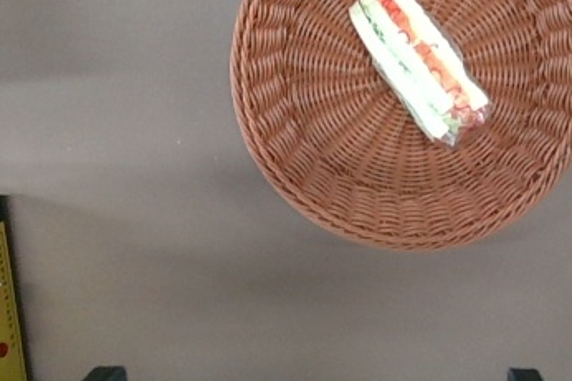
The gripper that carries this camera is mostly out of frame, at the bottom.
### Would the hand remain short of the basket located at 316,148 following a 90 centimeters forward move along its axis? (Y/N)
N

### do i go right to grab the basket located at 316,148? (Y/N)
N

